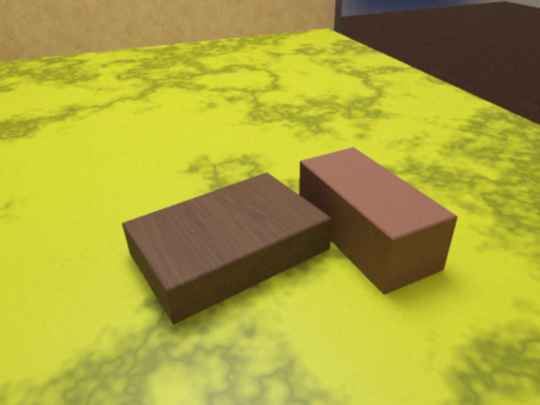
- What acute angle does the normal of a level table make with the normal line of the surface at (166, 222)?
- approx. 0 degrees
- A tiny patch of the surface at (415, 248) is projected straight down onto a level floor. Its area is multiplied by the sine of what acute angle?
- approx. 0 degrees
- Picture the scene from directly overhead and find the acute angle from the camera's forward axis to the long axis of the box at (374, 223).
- approx. 25 degrees
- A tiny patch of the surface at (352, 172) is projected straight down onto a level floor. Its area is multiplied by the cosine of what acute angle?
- approx. 0 degrees
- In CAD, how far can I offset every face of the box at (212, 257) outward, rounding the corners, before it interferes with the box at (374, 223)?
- approx. 0.2 inches
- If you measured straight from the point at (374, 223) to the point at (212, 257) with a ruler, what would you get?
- approx. 3.4 inches
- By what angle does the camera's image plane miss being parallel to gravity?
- approx. 33 degrees
